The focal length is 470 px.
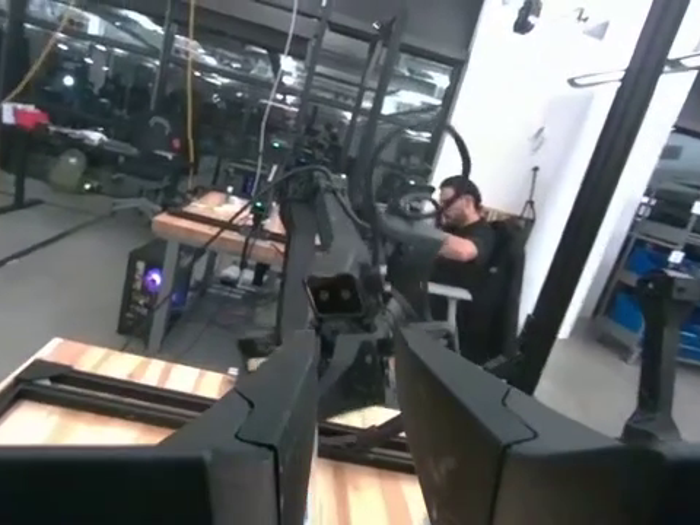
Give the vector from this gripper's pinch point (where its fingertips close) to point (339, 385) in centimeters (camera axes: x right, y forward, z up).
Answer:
(-1.1, 22.7, -6.8)

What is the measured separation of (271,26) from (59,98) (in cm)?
209.0

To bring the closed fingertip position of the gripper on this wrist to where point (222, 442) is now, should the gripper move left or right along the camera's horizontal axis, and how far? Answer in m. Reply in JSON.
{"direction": "left", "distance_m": 0.018}

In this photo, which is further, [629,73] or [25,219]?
[25,219]

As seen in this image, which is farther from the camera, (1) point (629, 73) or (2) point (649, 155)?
(2) point (649, 155)

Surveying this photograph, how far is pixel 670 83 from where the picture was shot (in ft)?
14.112

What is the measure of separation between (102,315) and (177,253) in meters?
1.152

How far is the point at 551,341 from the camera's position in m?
0.707

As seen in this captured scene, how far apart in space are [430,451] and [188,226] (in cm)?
191.6

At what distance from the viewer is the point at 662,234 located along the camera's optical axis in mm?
4645

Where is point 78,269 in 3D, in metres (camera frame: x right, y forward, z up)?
(-1.926, 3.206, -0.046)

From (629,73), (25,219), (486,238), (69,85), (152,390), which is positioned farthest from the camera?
(69,85)

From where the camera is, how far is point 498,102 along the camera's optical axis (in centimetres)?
476.2

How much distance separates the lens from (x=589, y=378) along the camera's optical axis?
3.877 meters

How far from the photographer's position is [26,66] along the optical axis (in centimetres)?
410.3

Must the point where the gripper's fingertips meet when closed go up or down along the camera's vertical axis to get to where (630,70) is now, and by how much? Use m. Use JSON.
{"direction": "up", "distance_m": 0.266}

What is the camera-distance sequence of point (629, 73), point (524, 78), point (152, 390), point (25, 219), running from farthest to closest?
1. point (524, 78)
2. point (25, 219)
3. point (152, 390)
4. point (629, 73)

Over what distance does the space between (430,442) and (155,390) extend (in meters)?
0.755

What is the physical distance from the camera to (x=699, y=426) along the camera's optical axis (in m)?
3.534

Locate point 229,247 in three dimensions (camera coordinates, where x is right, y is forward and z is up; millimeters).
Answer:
(-489, 1890, 62)

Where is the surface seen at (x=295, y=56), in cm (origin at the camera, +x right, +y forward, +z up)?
(-53.2, 453.0, 198.7)

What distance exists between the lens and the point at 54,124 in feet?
13.255

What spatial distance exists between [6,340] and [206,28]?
334.6 cm

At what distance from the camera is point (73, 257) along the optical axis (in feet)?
11.105

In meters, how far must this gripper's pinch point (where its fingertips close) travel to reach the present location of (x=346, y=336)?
0.258

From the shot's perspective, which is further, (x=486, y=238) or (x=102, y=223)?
(x=102, y=223)

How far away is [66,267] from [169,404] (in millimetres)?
2996
